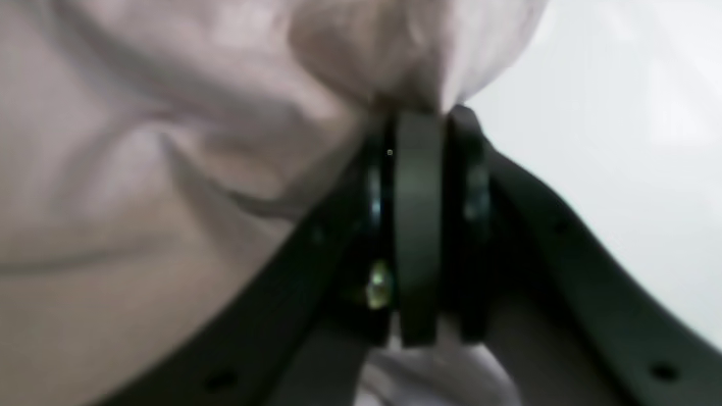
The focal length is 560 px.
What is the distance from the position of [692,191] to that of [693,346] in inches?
5.74

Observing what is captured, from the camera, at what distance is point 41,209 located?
173 millimetres

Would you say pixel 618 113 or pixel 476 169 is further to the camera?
pixel 618 113

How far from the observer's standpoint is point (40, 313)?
7.19 inches

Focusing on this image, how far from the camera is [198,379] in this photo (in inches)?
2.41

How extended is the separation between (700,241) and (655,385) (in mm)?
157

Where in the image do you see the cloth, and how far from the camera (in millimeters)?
(36,61), 171 millimeters

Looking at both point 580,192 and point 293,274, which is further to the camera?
point 580,192

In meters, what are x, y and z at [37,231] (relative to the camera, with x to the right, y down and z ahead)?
(-0.091, 0.008, 0.174)

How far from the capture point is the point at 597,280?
2.70 inches

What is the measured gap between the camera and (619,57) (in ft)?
0.569

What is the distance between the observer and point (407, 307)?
0.319 feet

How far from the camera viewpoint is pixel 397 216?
0.095 m

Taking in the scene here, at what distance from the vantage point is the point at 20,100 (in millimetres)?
172

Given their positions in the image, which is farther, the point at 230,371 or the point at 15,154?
the point at 15,154

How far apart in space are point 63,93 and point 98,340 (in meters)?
0.073

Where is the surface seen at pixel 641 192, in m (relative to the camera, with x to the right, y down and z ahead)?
(0.096, -0.004, 0.180)
